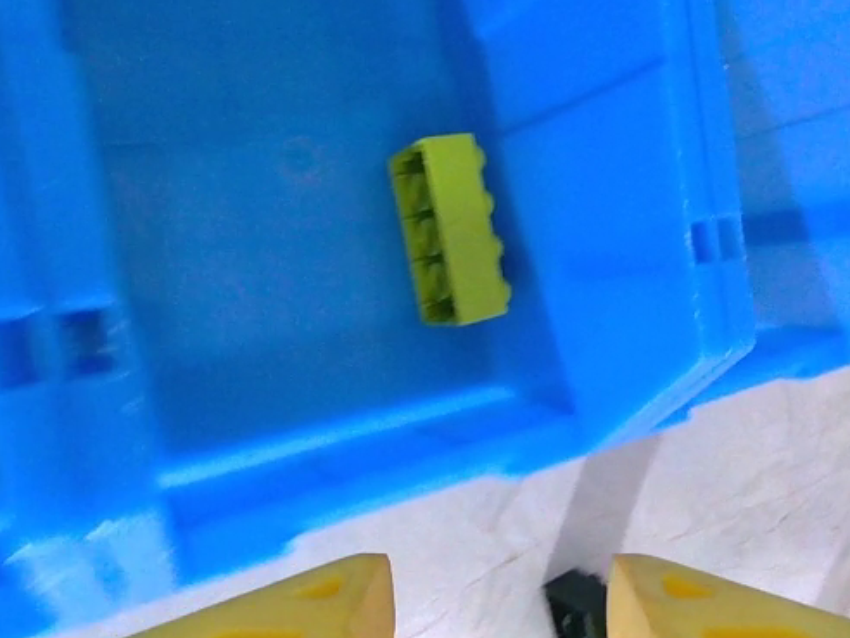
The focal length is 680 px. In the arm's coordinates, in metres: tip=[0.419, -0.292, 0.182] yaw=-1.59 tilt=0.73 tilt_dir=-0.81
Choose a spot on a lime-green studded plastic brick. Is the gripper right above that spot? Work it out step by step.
Lime-green studded plastic brick: pixel (444, 203)
Spot straight below the gripper: (253, 459)
Gap right in the image ≈ 0.056 m
Gap up in the image ≈ 0.083 m
Image right, in the arm's axes = (cos(yaw), sin(yaw)) = (cos(-1.59), sin(-1.59)) = (-0.019, -1.000)
Image up, in the arm's axes = (-sin(yaw), cos(yaw)) = (1.000, -0.019)
Move = gap right × image right + gap up × image up = 0.056 × (-0.019, -1.000) + 0.083 × (1.000, -0.019) = (0.082, -0.058) m
Goal = tip + move = (0.419, -0.292) + (0.082, -0.058) = (0.501, -0.350) m
Distance to move = √(0.082² + (-0.058)²) = 0.100 m
Lined up (within 0.02 m)? 0.100 ≥ 0.02, so no
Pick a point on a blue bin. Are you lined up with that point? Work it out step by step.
Blue bin: pixel (206, 376)
Spot straight below the gripper: (253, 459)
Gap right in the image ≈ -0.013 m
Gap up in the image ≈ 0.027 m
Image right, in the arm's axes = (cos(yaw), sin(yaw)) = (cos(-1.59), sin(-1.59)) = (-0.019, -1.000)
Image up, in the arm's axes = (-sin(yaw), cos(yaw)) = (1.000, -0.019)
Move = gap right × image right + gap up × image up = -0.013 × (-0.019, -1.000) + 0.027 × (1.000, -0.019) = (0.027, 0.012) m
Goal = tip + move = (0.419, -0.292) + (0.027, 0.012) = (0.446, -0.280) m
Distance to move = √(0.027² + 0.012²) = 0.030 m
Lined up (within 0.02 m)? 0.030 ≥ 0.02, so no
